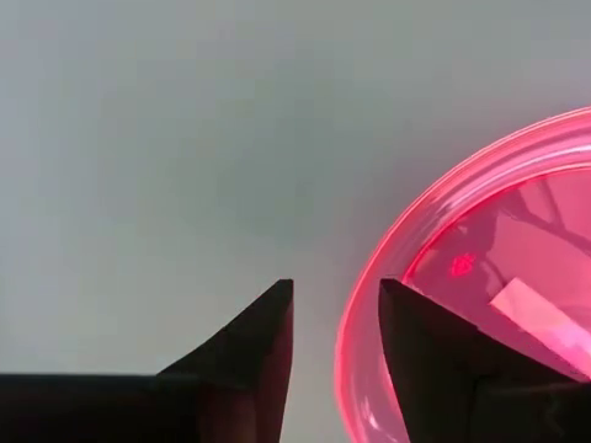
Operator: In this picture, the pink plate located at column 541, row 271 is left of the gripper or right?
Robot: right
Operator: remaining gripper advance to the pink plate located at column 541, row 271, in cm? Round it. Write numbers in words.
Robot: one centimetre
